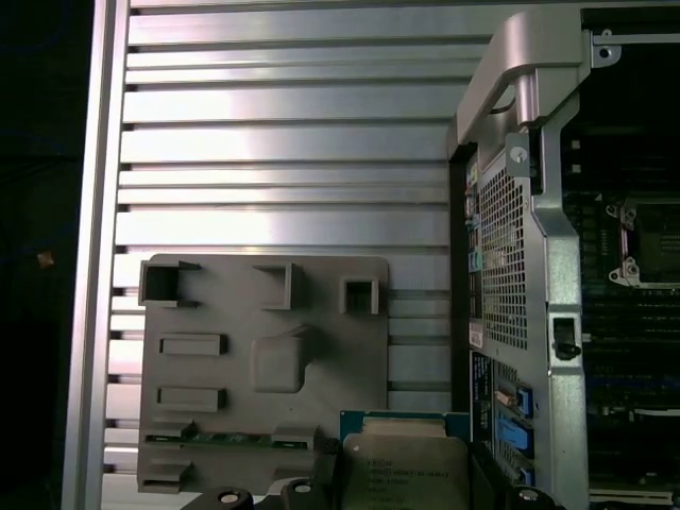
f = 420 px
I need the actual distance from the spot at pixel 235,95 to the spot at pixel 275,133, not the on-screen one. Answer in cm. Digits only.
5.5
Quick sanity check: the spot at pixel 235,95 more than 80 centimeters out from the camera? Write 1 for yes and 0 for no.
0
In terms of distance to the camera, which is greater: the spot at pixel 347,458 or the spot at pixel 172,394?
spot at pixel 172,394
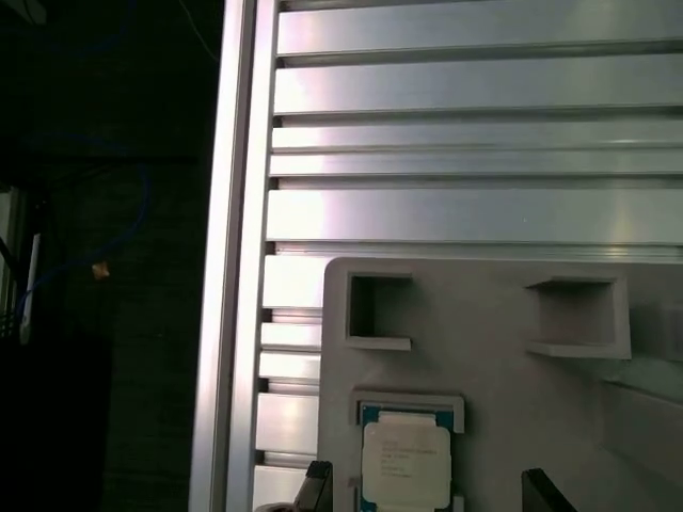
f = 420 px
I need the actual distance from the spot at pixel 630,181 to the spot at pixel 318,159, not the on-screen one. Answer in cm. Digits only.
18.0
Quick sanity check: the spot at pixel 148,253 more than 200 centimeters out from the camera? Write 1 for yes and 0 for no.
0
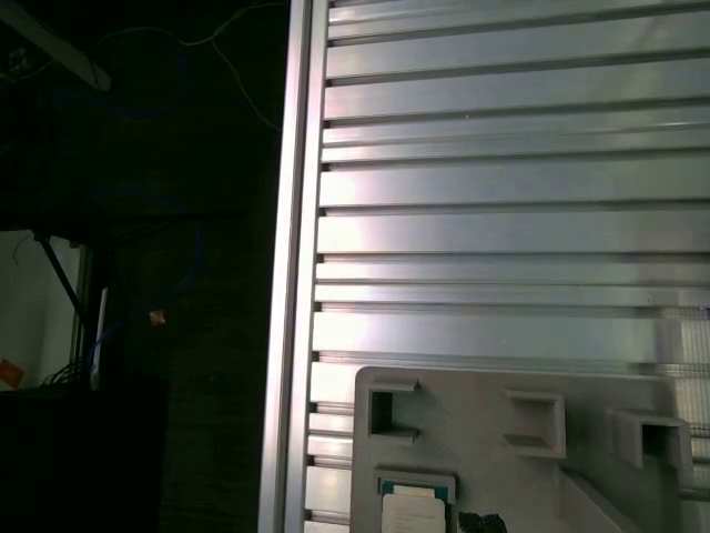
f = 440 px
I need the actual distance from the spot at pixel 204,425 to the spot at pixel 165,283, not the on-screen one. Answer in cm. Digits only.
44.4
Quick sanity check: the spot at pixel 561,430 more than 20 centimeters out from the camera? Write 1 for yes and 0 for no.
1
